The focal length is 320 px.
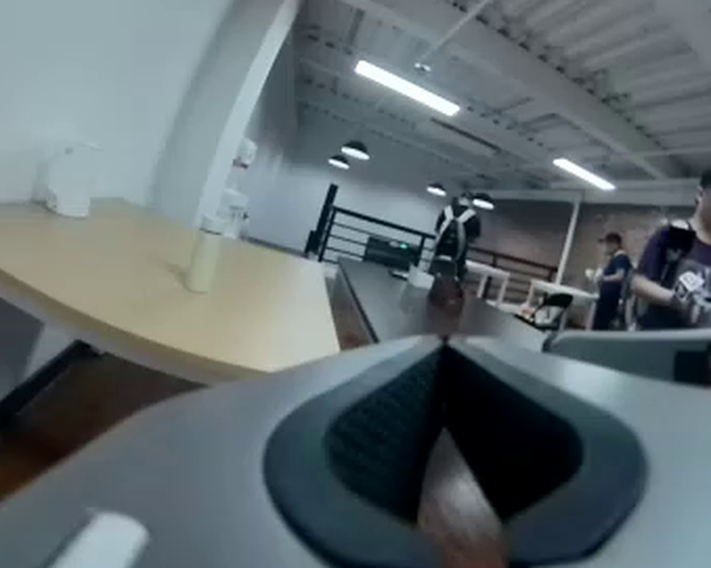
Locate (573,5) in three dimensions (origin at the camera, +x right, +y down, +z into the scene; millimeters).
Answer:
(1440, -1862, 1241)

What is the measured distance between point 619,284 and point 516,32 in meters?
3.125

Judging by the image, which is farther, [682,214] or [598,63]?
[682,214]

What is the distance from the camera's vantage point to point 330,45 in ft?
10.500

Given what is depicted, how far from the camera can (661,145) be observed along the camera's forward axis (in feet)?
8.074

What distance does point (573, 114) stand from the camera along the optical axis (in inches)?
87.01

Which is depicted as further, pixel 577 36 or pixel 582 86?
pixel 582 86

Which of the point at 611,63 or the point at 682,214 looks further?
the point at 682,214

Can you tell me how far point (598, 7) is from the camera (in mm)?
1145

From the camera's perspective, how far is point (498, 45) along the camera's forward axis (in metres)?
1.923

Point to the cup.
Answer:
(204, 252)

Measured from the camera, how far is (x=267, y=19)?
1521mm

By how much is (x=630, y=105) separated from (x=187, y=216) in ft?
13.043

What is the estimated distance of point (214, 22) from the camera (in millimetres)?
1309

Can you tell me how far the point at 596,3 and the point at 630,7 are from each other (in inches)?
9.59

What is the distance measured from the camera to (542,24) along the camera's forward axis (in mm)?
1571

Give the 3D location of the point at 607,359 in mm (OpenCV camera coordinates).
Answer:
(107, 41, 117)

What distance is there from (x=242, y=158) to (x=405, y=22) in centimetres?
171.3
